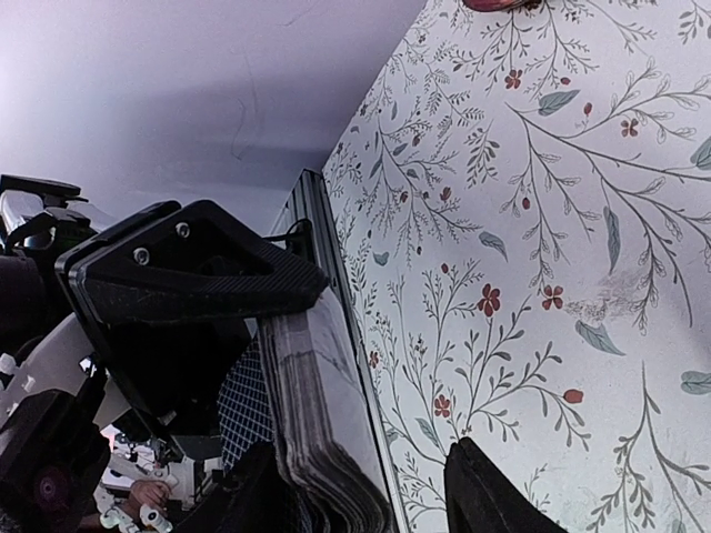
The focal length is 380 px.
[INFO] farthest of the surface at (678, 144) and the surface at (196, 299): the surface at (678, 144)
[INFO] farthest of the surface at (101, 148) and the surface at (580, 278): the surface at (101, 148)
[INFO] farthest of the surface at (622, 436) and the surface at (233, 109): the surface at (233, 109)
[INFO] the surface at (351, 111) distance from lens: 544 millimetres
[INFO] the surface at (101, 148)–the surface at (351, 111) distance: 409 millimetres
